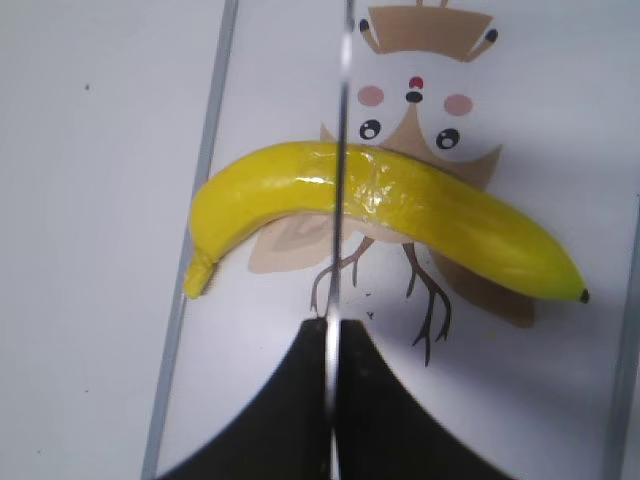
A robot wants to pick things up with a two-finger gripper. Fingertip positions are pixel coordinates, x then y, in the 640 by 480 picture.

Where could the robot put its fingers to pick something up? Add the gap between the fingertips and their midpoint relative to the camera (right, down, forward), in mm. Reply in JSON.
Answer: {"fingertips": [[361, 122], [365, 250]], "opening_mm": 61, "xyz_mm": [19, -19, 232]}

